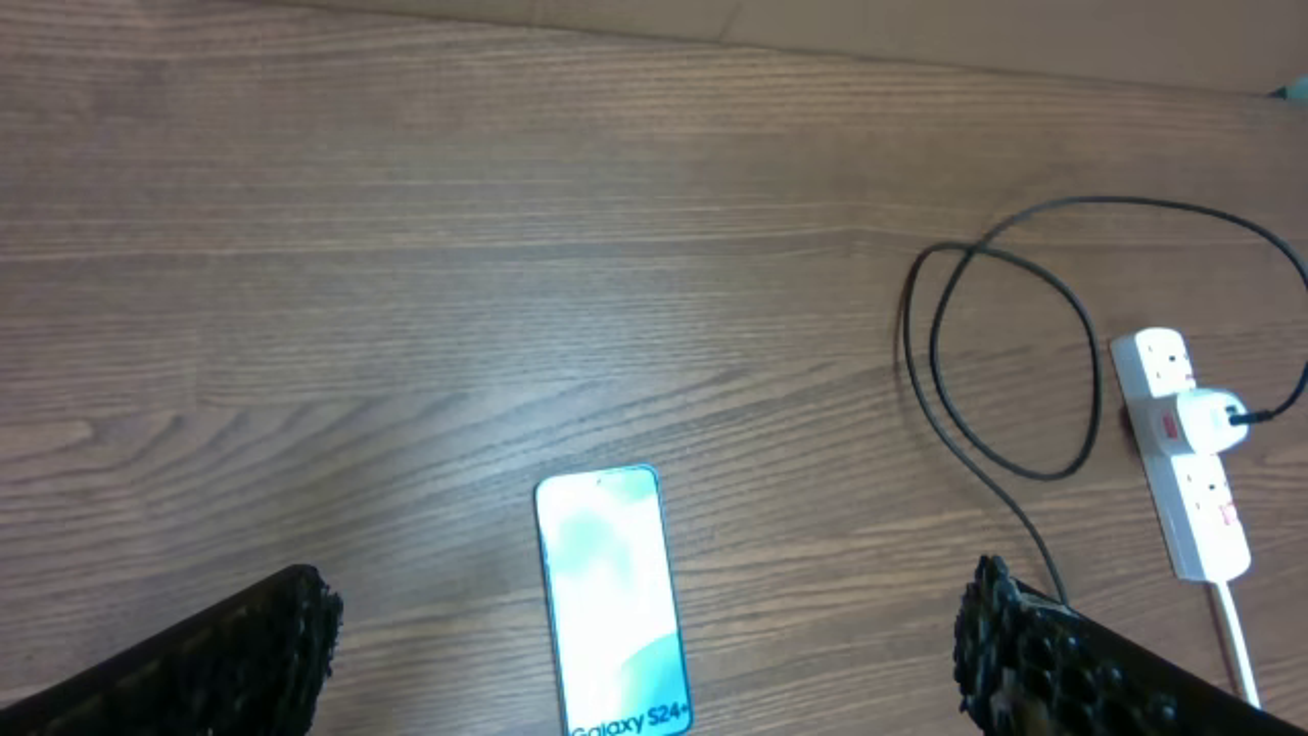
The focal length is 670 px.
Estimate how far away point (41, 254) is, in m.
0.35
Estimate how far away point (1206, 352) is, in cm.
61.6
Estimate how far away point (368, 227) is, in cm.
40.2
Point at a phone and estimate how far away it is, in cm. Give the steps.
Location: (620, 655)
Endpoints: (551, 613), (673, 598)
Size in the image = sqrt((673 - 551)**2 + (613 - 598)**2) = 123 px
True size ~ 7.3 cm
Depth = focal length * true size / size in the image = 670 * 7.3 / 123 = 39.8 cm
